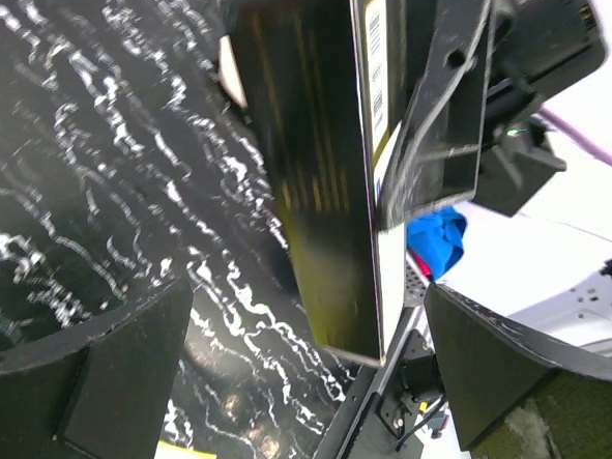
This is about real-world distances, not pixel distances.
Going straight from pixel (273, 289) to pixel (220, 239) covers 3.9 inches.
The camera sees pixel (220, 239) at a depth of 20.8 inches.
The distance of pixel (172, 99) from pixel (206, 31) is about 8.1 inches.
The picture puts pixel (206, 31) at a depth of 28.0 inches.
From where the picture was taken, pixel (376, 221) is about 5.9 inches away.
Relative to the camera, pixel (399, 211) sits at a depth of 6.1 inches.
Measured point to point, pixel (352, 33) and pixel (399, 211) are 2.7 inches apart.
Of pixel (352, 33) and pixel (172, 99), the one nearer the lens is pixel (352, 33).
